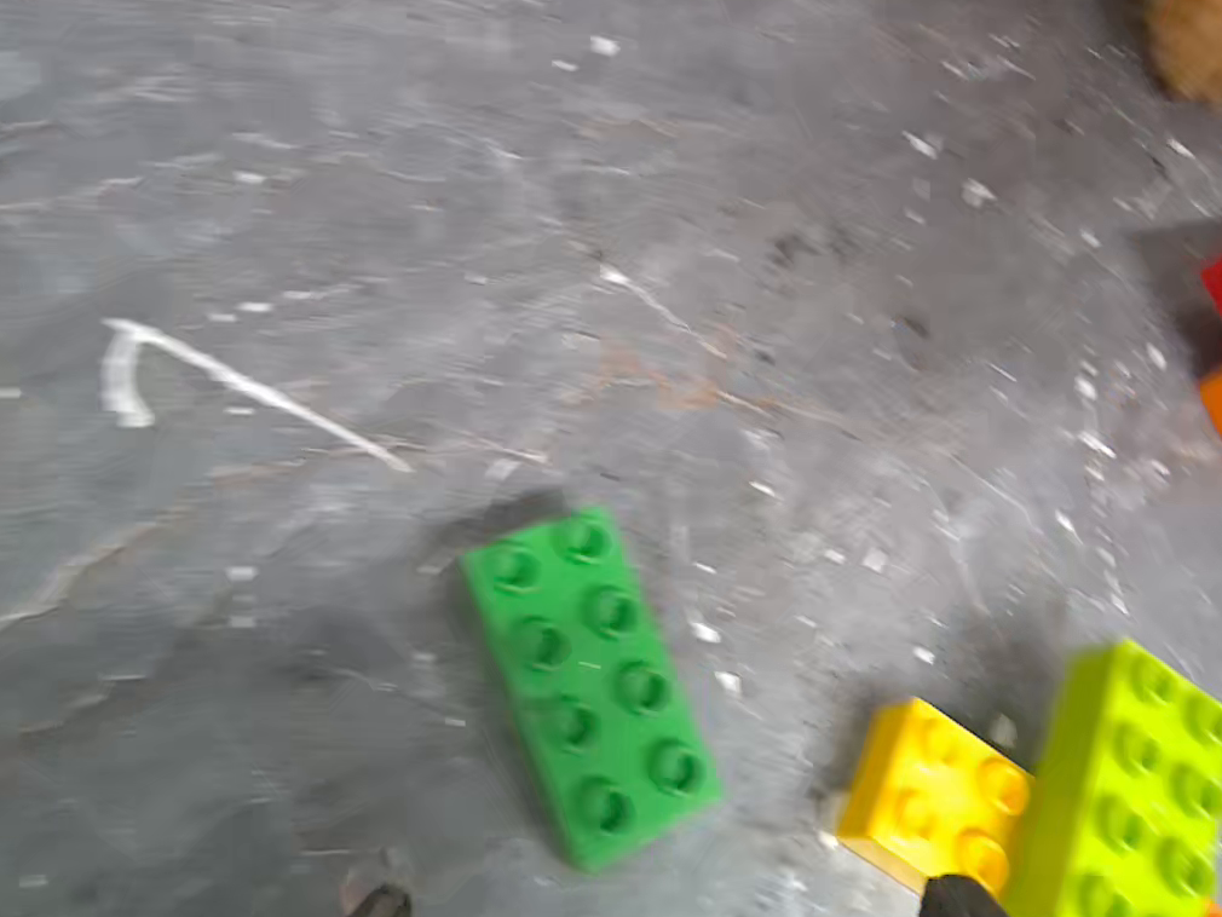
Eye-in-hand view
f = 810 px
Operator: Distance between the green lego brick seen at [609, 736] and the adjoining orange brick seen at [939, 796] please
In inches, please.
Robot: 3.0 inches
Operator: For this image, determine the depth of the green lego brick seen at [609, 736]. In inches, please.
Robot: 6.4 inches
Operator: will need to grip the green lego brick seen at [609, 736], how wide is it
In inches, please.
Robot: 1.3 inches
